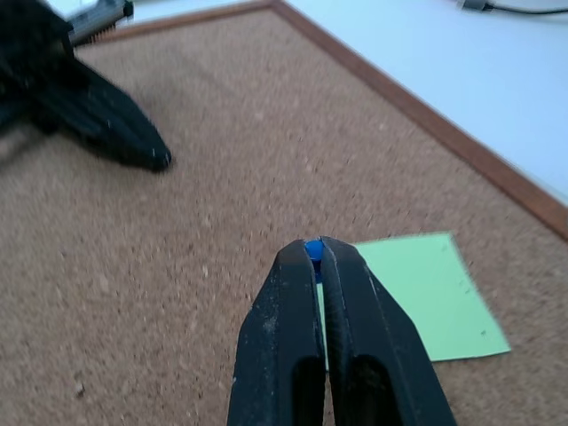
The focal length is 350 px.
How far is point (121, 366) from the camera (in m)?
0.121
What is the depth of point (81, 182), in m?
0.175
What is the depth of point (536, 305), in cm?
13.7
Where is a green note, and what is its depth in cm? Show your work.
Pixel: (421, 268)
Edges: (400, 237), (479, 356)
Apparent size = √((479 - 400)² + (356 - 237)²) = 143 px
Real size ≈ 5.4 cm
Distance = focal length × real size / apparent size = 350 × 5.4 / 143 = 13.2 cm
